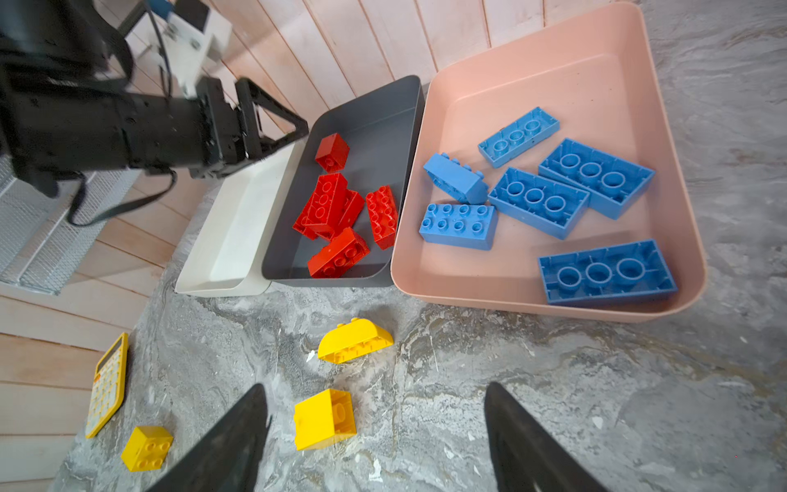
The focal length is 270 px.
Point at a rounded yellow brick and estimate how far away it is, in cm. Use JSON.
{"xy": [355, 341], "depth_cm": 23.6}
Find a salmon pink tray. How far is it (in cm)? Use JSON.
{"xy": [638, 84], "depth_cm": 22.0}
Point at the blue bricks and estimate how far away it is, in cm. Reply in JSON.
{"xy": [532, 199], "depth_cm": 22.7}
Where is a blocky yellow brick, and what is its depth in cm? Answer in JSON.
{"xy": [325, 419], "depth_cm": 21.8}
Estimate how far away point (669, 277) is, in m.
0.157
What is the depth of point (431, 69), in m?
0.428
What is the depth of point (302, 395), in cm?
27.6
